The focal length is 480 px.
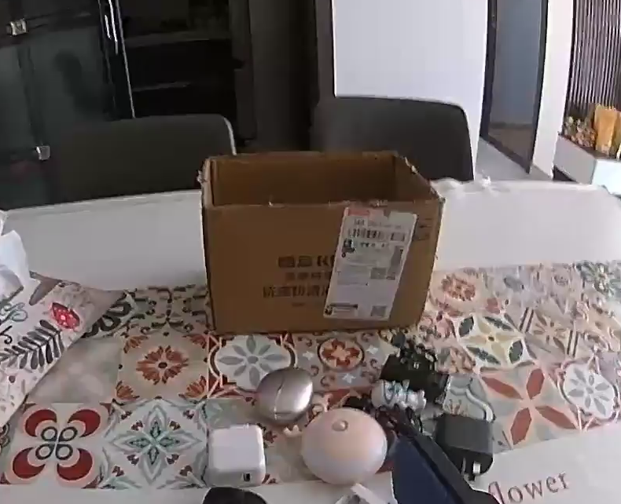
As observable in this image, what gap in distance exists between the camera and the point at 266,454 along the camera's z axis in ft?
1.272

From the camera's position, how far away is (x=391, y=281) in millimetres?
504

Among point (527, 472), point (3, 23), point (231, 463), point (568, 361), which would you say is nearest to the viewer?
point (231, 463)

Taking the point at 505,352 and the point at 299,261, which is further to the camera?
the point at 505,352

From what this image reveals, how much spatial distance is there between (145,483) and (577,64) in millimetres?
3203

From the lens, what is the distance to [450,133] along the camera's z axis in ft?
3.531

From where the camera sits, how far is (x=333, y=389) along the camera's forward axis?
1.504 ft

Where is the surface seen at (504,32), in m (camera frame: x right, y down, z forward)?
(1.735, -1.854, 3.594)

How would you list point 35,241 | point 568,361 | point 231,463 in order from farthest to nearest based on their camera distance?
point 35,241, point 568,361, point 231,463

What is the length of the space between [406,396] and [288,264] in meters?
0.170

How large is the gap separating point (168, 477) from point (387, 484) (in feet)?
0.607

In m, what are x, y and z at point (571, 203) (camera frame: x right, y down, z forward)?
(0.551, -0.111, 0.904)

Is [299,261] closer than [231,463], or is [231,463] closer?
[231,463]

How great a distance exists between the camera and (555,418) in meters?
0.434

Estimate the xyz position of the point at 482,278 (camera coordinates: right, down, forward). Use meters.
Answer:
(0.242, 0.031, 0.646)

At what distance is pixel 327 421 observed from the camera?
15.10 inches

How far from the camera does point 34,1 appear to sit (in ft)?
4.401

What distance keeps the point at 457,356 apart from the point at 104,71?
1.552 meters

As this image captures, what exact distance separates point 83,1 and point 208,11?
469 millimetres

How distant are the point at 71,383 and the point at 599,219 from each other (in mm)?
956

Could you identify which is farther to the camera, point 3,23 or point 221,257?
point 3,23

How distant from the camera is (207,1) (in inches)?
64.22

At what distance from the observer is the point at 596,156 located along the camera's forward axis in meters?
2.447
